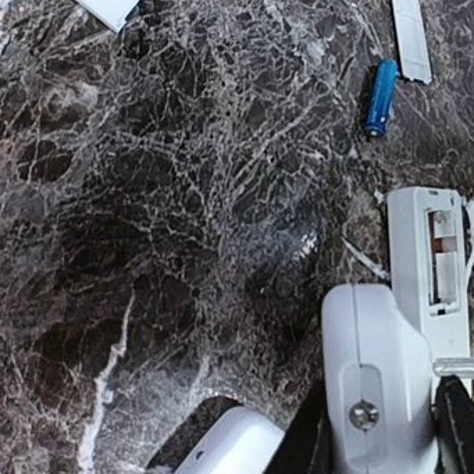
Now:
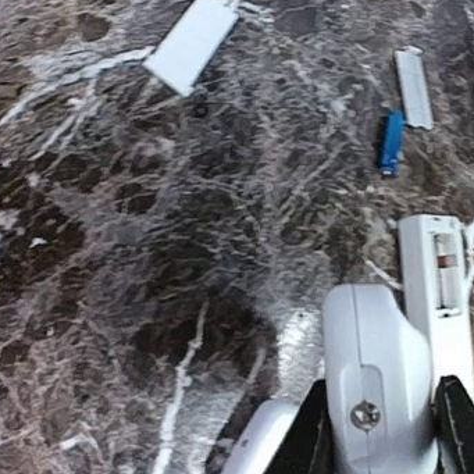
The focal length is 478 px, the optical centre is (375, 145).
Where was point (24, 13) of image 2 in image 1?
out of view
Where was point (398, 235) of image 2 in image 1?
[385, 211]
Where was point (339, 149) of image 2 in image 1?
[315, 102]
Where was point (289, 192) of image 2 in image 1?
[248, 155]
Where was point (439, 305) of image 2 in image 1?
[434, 297]
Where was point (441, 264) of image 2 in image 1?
[437, 248]
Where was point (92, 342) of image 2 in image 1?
out of view
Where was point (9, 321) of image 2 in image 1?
out of view
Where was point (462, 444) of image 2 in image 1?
on the gripper
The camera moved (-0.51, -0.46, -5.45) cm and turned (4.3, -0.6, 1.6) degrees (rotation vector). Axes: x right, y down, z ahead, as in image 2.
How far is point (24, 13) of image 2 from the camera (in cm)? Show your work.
Same point in image 1: out of view, so can't triangulate
Estimated depth ≈ 17.0 cm
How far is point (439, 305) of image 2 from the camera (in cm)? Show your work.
Same point in image 1: (434, 297)
Lens distortion: too large to triangulate
Estimated depth ≈ 26.6 cm
